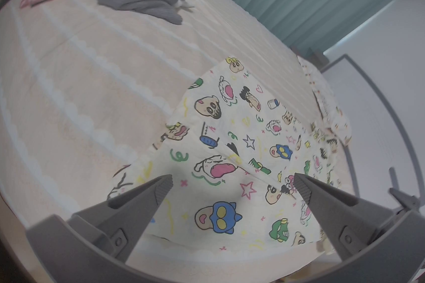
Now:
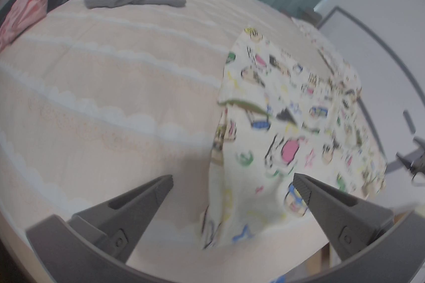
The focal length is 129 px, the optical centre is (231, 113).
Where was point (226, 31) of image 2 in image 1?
[206, 57]
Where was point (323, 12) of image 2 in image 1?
[331, 57]
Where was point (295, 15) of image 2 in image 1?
[304, 54]
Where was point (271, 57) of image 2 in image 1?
[245, 89]
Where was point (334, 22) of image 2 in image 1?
[339, 68]
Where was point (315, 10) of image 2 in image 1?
[324, 53]
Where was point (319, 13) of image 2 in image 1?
[327, 58]
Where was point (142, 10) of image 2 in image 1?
[138, 20]
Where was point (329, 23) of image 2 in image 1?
[334, 69]
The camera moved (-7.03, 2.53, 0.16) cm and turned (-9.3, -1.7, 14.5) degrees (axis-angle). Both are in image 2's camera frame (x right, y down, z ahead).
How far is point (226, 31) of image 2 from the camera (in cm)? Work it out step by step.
In image 1: (206, 57)
Lens distortion: too large to triangulate
Depth ≈ 24.0 cm
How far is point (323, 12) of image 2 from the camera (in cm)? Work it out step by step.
In image 1: (331, 57)
Lens distortion: too large to triangulate
Depth ≈ 102.4 cm
